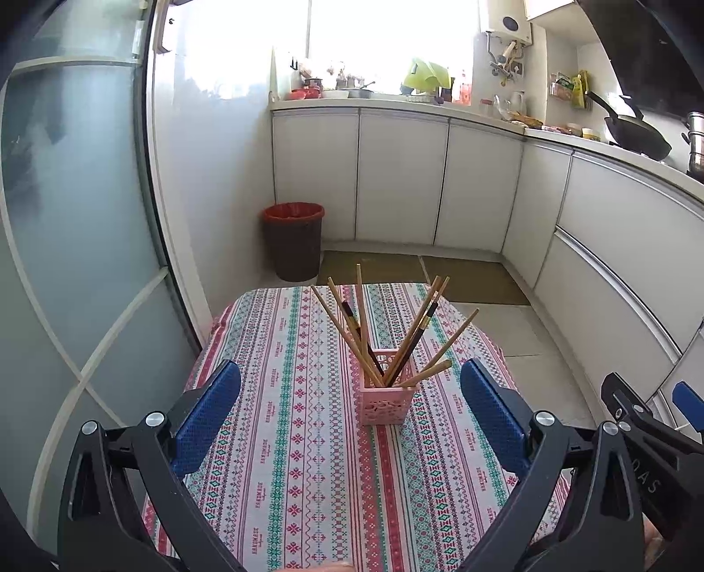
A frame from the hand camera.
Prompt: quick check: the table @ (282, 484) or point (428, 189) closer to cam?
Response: The table @ (282, 484).

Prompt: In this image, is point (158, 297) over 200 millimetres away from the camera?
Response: Yes.

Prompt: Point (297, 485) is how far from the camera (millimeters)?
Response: About 290 millimetres.

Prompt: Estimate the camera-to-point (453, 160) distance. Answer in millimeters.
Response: About 1097 millimetres.

